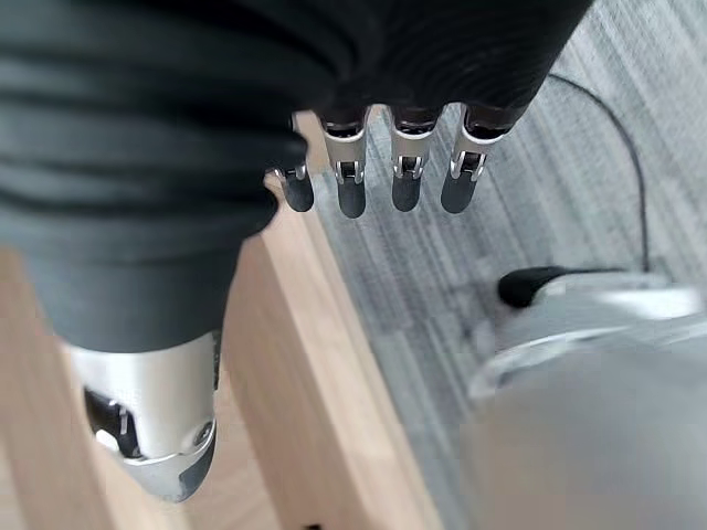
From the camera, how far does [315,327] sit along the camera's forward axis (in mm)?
686

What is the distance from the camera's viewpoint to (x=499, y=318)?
597 millimetres

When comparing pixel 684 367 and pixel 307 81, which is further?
pixel 684 367

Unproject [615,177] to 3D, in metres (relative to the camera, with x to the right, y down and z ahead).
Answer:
(0.414, -0.156, 0.510)

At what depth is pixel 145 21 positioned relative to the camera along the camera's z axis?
0.04 metres

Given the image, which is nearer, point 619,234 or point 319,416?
point 619,234

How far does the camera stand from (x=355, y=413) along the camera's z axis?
66.4 cm

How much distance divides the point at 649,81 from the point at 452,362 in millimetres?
518

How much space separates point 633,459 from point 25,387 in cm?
57.0

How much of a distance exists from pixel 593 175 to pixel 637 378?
51.8 cm

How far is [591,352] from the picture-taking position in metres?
0.16

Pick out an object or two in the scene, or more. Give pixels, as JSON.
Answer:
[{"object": "wooden panel", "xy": [320, 377]}]

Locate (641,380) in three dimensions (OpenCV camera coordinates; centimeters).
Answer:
(11.5, 3.7, 13.0)

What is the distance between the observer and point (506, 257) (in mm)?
585

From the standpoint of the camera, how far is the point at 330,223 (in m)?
0.73

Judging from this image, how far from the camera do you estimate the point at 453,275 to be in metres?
0.63

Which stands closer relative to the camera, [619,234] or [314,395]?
[619,234]

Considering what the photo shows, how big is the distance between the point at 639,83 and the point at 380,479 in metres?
0.76
